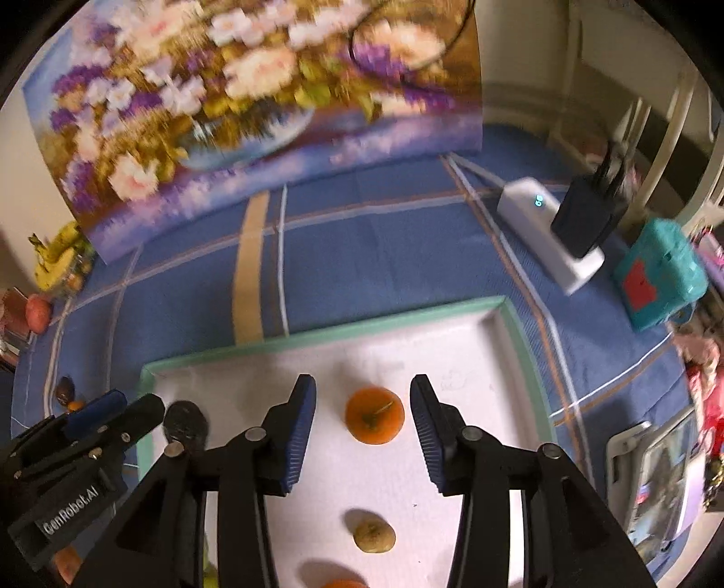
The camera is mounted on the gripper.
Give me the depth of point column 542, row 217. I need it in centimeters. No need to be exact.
Estimated at 20 centimeters.
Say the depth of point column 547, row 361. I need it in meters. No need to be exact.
0.17 meters or so.
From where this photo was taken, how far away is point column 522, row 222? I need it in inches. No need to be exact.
8 inches.
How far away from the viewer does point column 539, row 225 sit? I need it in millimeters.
Estimated at 198 millimeters.
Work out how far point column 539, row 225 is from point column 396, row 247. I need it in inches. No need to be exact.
My estimate is 5 inches.
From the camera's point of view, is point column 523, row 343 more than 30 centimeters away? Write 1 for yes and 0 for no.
0
